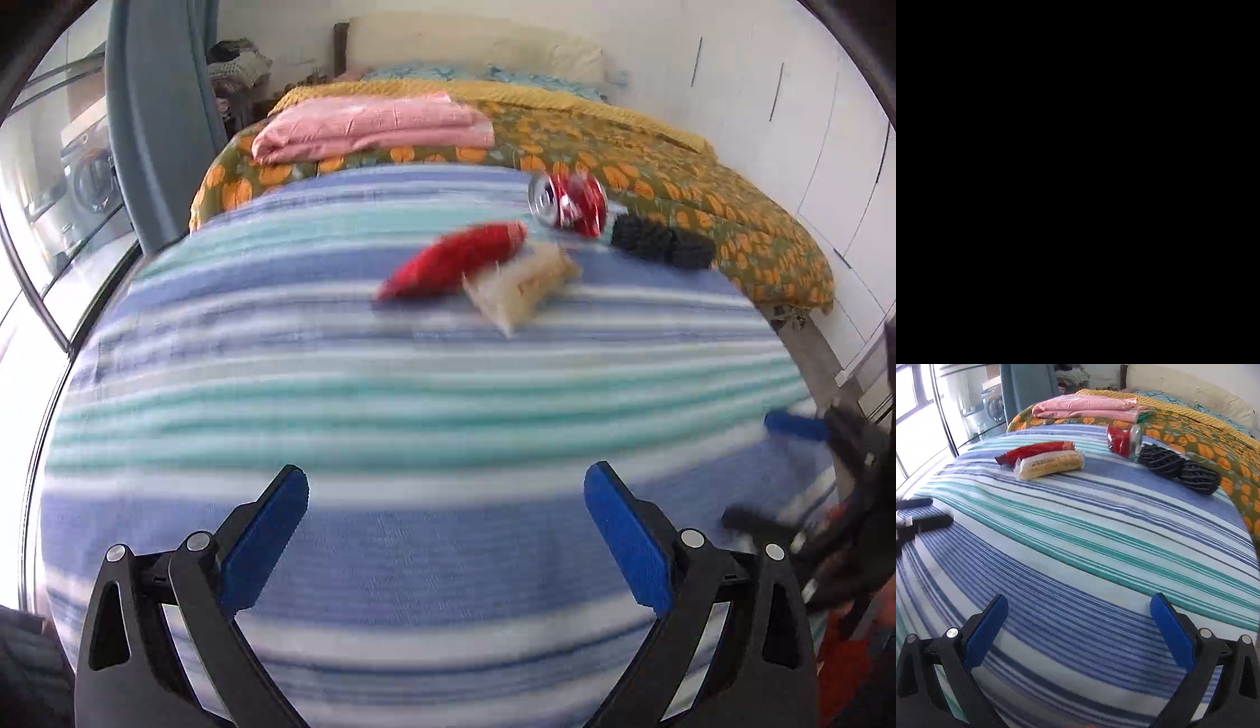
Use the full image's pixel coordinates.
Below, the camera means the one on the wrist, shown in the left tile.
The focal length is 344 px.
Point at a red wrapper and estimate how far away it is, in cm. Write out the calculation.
Location: (450, 259)
Edges: (437, 239), (463, 282)
Apparent size = √((463 - 437)² + (282 - 239)²) = 50 px
True size ≈ 3.1 cm
Depth = focal length · true size / apparent size = 344 · 3.1 / 50 = 21.3 cm
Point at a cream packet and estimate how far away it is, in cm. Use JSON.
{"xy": [520, 285], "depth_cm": 19.7}
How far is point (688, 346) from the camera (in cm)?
20.8
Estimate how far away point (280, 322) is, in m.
0.195
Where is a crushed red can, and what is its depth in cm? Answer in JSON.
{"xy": [569, 202], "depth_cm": 25.0}
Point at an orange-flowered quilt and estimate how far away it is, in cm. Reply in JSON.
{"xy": [699, 185], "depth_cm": 52.0}
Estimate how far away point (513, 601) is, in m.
0.111
